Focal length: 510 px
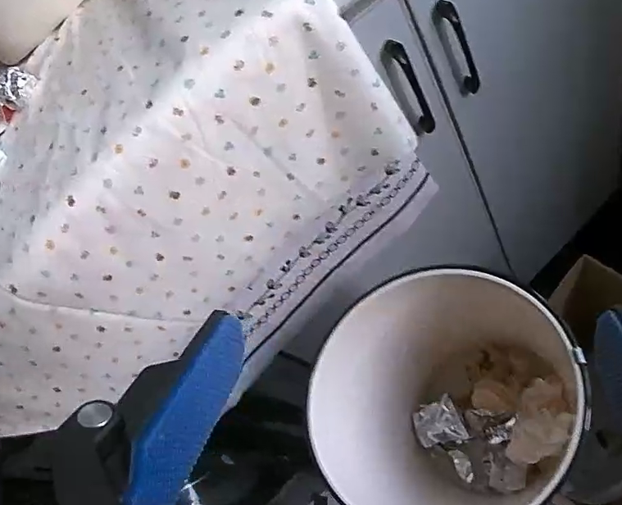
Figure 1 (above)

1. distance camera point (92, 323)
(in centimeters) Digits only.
39.1
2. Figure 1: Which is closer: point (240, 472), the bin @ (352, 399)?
bin @ (352, 399)
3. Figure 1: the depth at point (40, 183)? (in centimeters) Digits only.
36.1
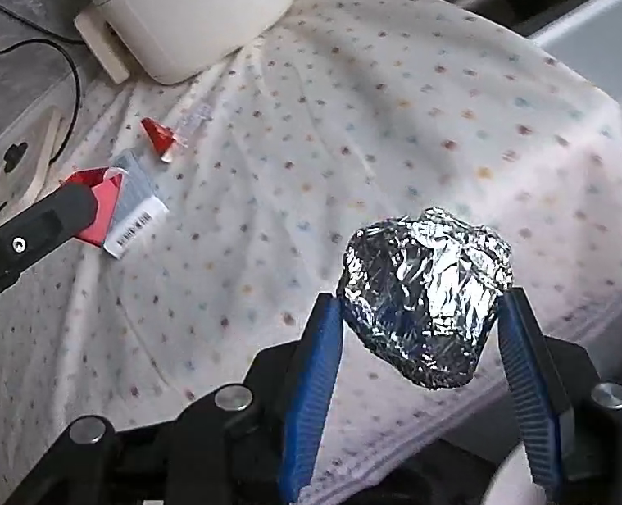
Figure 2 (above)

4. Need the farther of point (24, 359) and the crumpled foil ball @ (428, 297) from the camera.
point (24, 359)
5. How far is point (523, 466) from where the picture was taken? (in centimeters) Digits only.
40.7
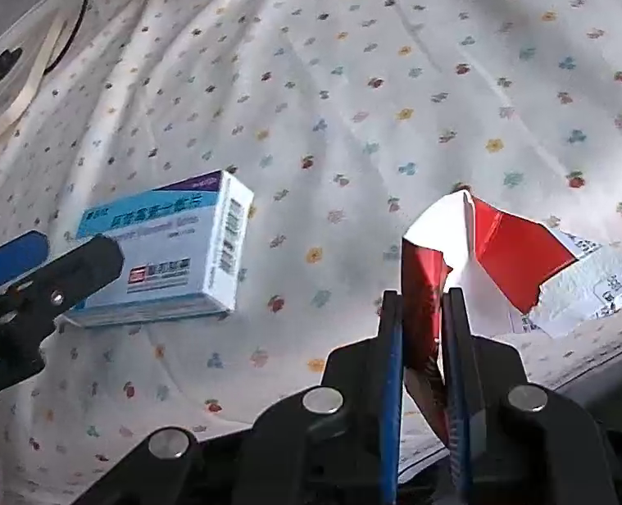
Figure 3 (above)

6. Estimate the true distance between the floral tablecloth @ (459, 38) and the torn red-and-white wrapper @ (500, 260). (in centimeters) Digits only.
16.5
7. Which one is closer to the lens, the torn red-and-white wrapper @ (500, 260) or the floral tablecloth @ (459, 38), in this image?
torn red-and-white wrapper
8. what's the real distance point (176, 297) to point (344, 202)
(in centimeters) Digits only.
8.4
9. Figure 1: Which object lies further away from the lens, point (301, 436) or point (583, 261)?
point (301, 436)
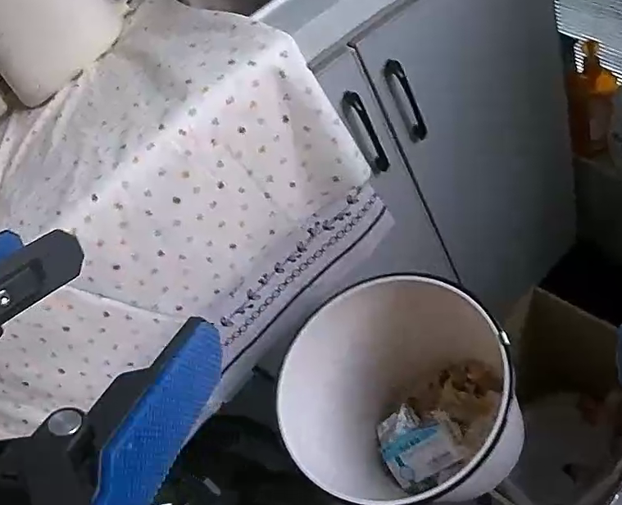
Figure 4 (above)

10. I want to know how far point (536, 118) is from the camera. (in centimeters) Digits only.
71.8
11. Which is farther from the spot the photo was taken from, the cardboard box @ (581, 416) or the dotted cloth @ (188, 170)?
cardboard box
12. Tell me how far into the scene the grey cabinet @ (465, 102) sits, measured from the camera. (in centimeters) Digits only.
61.7
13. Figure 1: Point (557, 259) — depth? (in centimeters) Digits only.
97.7
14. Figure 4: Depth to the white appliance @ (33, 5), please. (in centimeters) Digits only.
55.5
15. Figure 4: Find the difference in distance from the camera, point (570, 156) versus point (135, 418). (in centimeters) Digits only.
75.2
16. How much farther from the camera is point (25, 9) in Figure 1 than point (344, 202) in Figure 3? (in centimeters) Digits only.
26.5
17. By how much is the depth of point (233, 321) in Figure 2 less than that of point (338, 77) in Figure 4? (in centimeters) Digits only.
18.8
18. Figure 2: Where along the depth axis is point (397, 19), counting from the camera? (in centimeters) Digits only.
38.6
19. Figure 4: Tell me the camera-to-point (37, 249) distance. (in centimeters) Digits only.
16.2
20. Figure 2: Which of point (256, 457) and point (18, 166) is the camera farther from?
point (18, 166)
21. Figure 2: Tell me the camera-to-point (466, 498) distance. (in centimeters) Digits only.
99.1
